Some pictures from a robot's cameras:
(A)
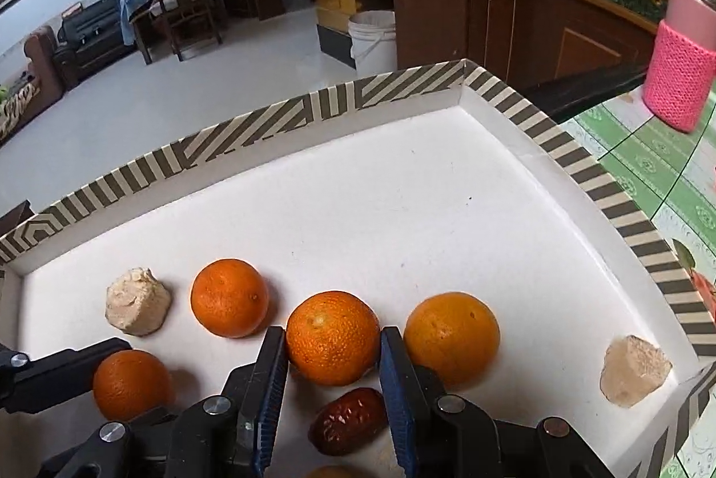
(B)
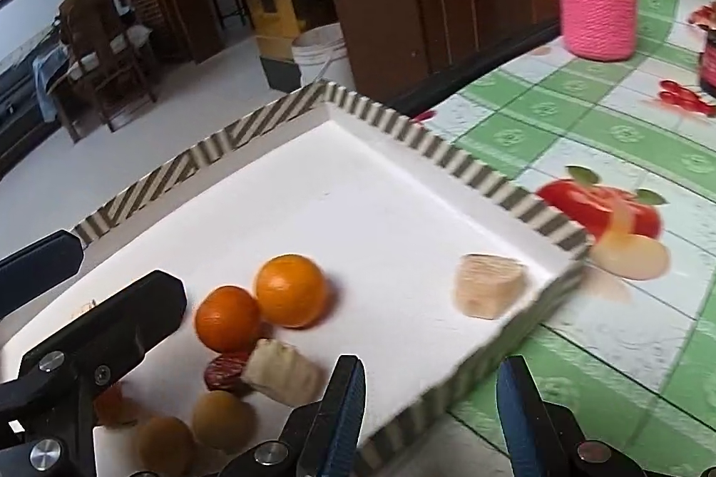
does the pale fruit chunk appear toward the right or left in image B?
Right.
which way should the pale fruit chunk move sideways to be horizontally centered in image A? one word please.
Right.
